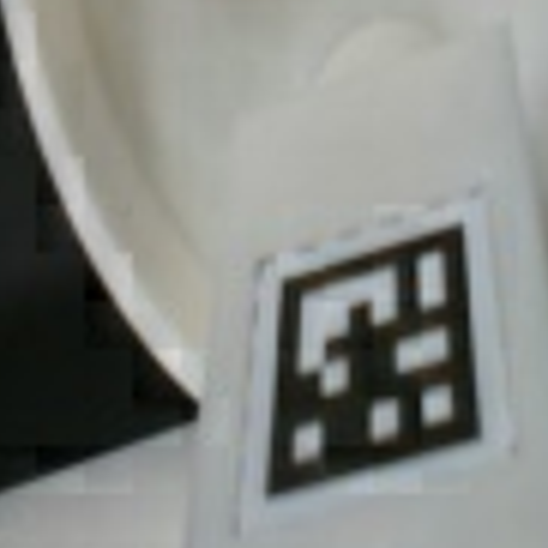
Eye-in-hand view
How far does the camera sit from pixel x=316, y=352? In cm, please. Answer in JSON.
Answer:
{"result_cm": 9.4}
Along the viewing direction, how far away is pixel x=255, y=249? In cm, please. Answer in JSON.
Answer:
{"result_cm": 10.7}
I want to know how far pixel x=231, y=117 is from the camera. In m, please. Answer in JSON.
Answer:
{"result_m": 0.153}
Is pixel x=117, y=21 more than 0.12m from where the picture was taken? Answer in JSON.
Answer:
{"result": true}
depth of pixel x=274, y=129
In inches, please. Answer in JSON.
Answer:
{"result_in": 4.7}
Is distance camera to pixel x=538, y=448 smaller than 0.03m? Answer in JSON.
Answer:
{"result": false}
